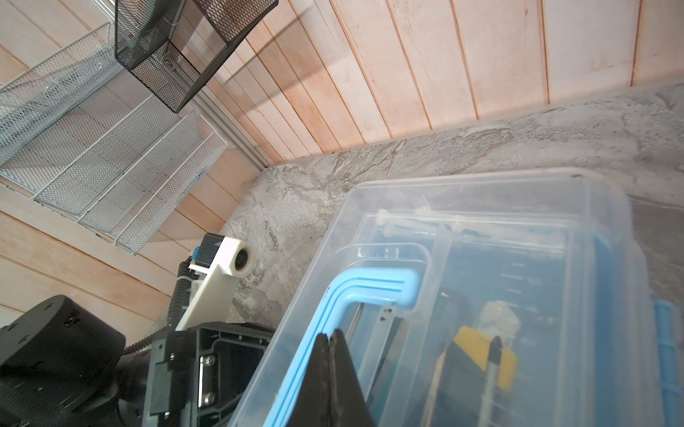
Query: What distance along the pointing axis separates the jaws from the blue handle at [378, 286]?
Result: around 2.7 cm
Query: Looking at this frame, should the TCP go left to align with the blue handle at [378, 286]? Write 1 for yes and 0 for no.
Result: 0
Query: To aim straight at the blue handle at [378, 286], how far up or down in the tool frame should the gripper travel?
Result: up 0.2 cm
